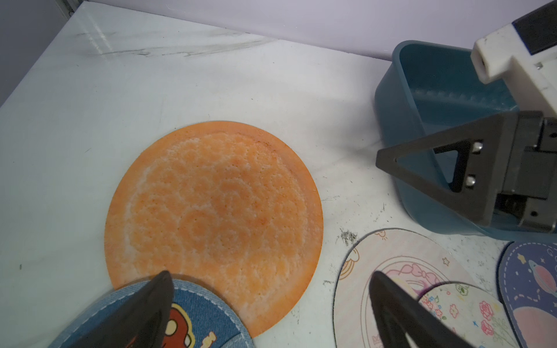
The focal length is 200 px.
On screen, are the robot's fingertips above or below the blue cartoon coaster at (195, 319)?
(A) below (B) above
(B) above
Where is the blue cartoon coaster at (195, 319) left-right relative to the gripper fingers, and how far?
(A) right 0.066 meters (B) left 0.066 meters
(B) left 0.066 meters
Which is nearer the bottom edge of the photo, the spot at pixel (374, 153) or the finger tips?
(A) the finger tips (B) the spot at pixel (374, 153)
(A) the finger tips
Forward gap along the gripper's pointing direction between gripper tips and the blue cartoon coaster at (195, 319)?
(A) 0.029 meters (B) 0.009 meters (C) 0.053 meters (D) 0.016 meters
(A) 0.029 meters
